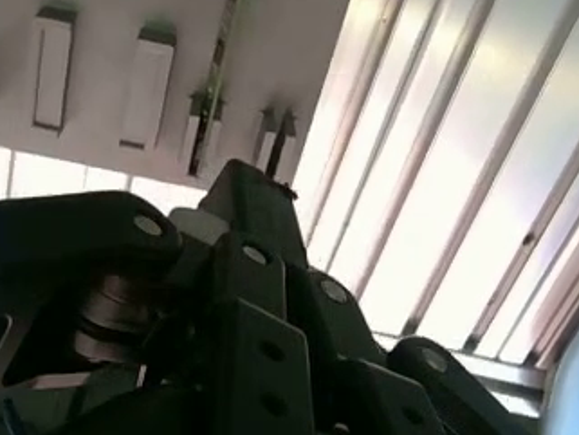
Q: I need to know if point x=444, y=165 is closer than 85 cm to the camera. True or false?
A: true
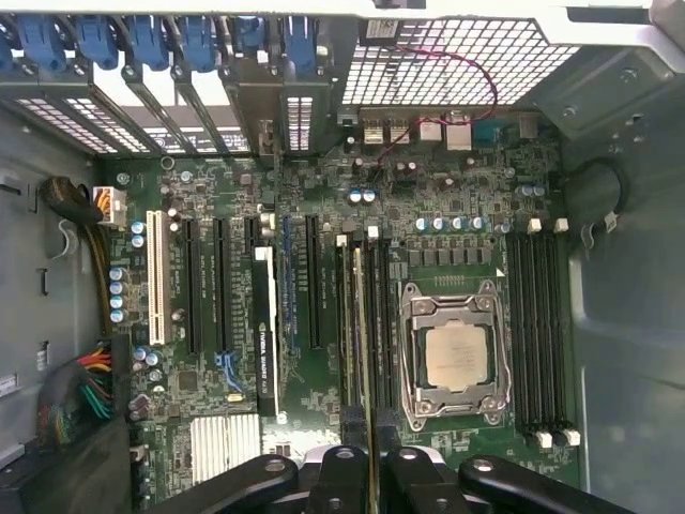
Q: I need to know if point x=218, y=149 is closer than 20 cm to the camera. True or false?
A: false
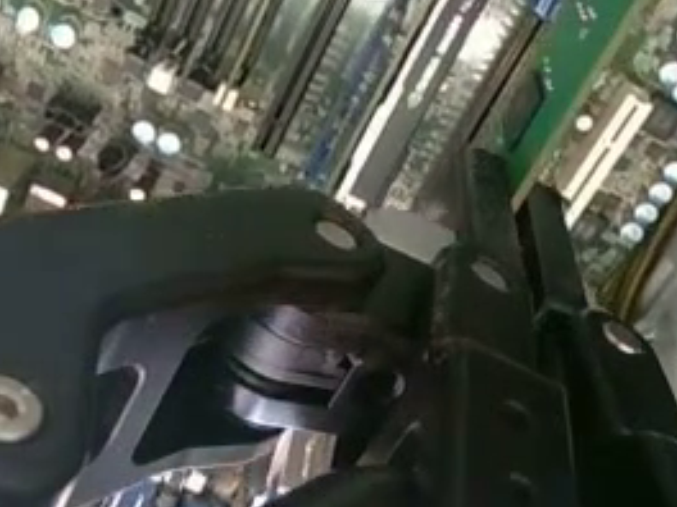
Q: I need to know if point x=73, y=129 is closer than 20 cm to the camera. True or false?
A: false
